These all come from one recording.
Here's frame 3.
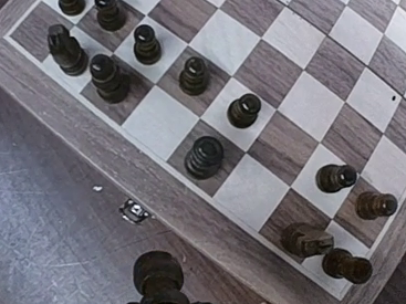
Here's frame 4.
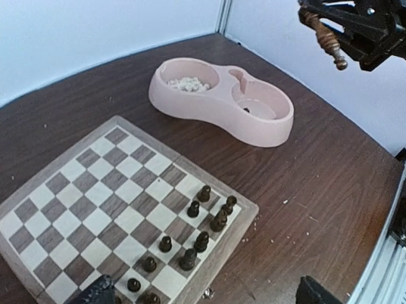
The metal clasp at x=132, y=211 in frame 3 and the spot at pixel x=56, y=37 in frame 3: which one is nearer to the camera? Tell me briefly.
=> The spot at pixel x=56, y=37 in frame 3 is closer.
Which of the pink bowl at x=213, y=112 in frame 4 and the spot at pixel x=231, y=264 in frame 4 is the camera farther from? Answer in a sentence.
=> The more distant is the pink bowl at x=213, y=112 in frame 4.
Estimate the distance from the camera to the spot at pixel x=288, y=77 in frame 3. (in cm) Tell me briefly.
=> Looks like 20.6 centimetres.
